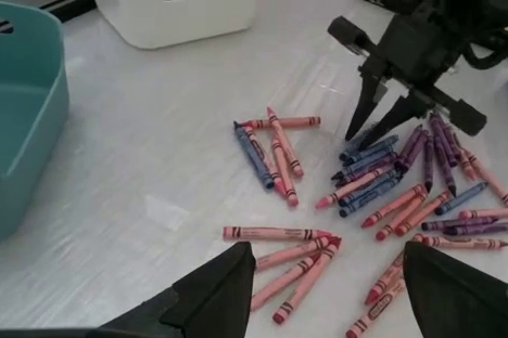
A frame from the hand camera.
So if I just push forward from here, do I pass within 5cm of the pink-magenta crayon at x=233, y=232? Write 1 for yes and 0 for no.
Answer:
0
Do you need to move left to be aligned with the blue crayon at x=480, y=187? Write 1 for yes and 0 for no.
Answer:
0
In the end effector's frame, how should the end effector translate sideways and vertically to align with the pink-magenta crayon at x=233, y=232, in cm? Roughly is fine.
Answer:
It's 6cm left and 7cm down.
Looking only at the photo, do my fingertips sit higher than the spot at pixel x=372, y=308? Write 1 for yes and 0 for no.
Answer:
1.
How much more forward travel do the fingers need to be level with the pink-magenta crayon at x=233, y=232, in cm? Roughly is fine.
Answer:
Something like 17cm.
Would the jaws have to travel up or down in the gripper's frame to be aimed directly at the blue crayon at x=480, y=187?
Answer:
Shift down.
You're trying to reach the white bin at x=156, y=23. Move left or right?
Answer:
Pretty sure it's left.
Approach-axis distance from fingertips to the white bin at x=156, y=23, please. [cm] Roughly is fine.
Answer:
Something like 37cm.
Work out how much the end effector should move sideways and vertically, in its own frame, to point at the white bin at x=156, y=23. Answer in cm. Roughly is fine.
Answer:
Move the gripper 18cm left and 11cm up.
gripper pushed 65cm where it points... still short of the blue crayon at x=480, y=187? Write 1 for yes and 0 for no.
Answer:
0
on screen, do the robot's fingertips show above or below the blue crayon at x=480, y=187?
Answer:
In the photo, the robot's fingertips are below the blue crayon at x=480, y=187.
